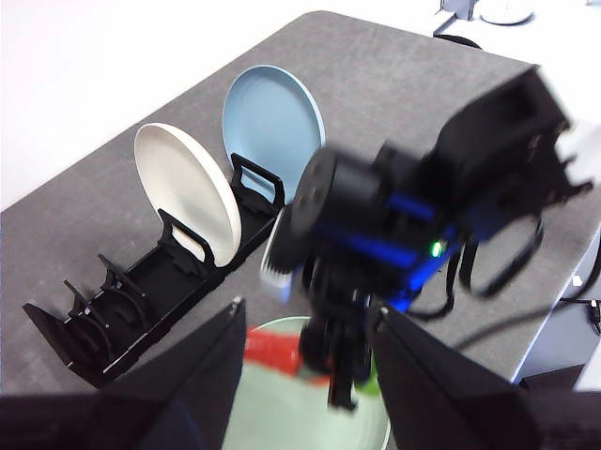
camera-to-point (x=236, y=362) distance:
12 centimetres
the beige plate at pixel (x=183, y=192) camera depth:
58 centimetres
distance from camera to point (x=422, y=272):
28 centimetres
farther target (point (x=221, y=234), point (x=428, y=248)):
point (x=221, y=234)
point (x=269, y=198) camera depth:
65 centimetres
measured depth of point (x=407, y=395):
10 centimetres
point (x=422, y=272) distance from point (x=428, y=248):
2 centimetres
